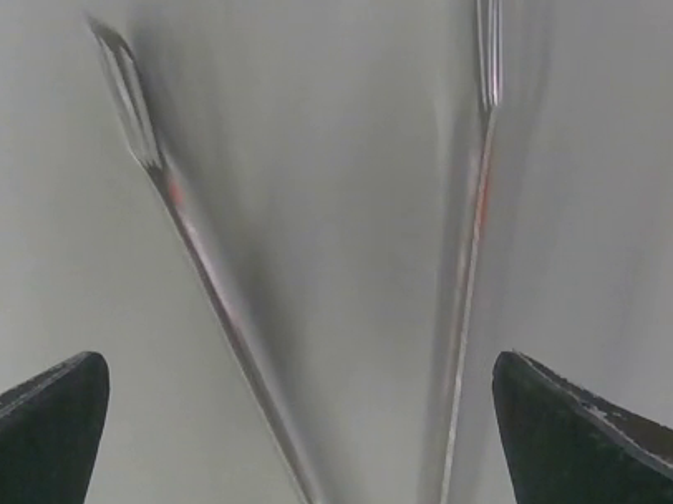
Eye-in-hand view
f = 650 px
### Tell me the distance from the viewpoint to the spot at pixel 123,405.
10.0 inches

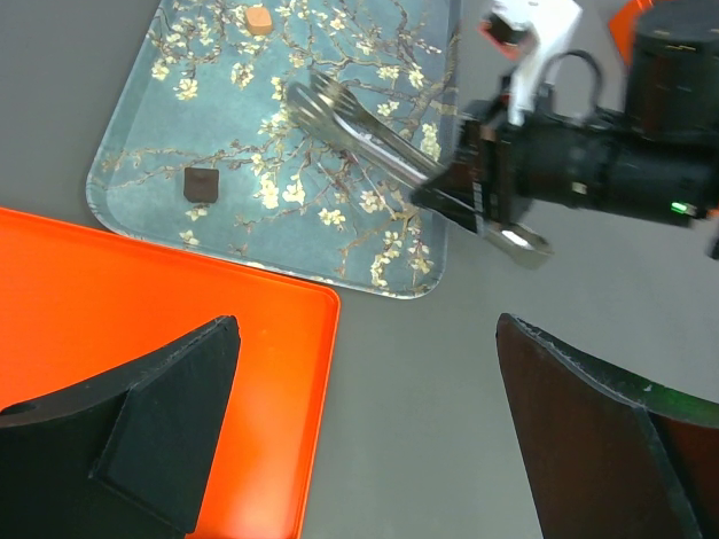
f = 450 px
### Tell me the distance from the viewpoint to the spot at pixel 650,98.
8.7 inches

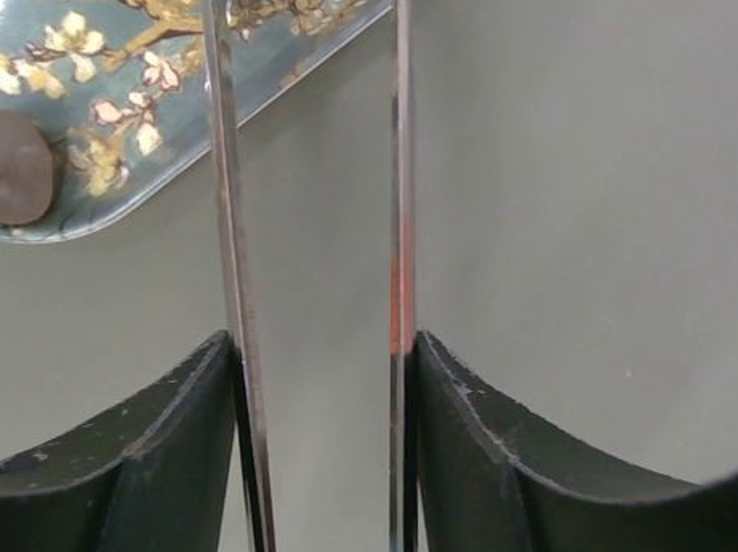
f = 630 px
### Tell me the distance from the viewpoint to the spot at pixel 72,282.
7.6 inches

